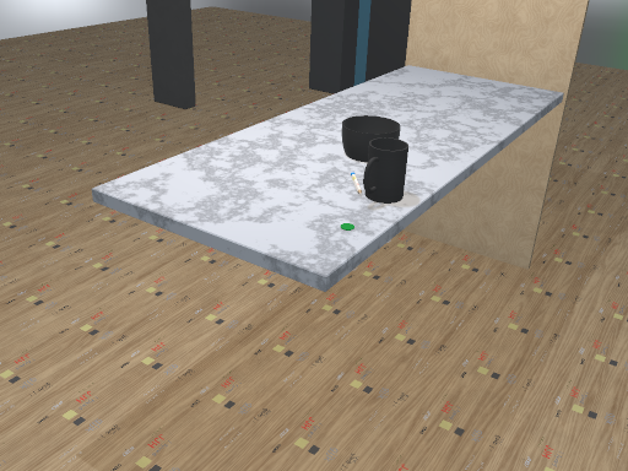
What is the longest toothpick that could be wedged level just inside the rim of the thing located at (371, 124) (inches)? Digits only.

5.0

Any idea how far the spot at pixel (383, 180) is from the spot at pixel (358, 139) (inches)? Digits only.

8.2

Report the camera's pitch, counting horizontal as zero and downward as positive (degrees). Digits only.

28

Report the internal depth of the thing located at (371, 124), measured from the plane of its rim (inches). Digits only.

2.6

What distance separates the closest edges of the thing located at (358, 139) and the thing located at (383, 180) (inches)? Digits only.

4.9

